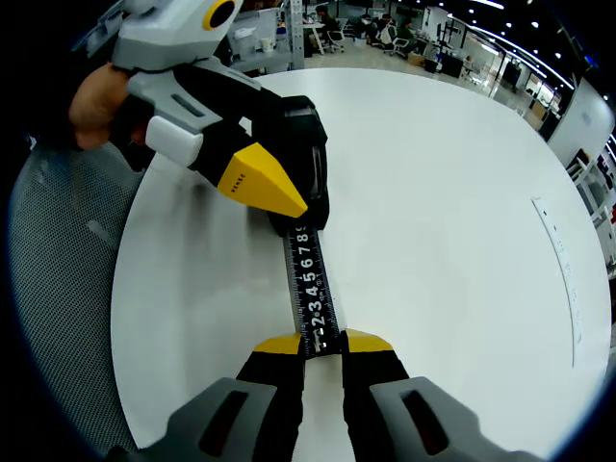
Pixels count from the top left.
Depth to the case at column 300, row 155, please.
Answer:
Roughly 111 mm.
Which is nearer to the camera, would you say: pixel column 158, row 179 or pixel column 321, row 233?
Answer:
pixel column 321, row 233
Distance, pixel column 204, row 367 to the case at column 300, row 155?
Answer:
They're about 162 mm apart.
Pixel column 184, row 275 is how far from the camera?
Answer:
About 146 mm from the camera.
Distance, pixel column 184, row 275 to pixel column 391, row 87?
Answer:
I get 467 mm.
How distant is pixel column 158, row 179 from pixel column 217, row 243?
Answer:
Looks like 157 mm.
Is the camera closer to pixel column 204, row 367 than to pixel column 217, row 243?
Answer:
yes
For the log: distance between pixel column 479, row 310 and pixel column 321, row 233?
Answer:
The distance is about 156 mm.
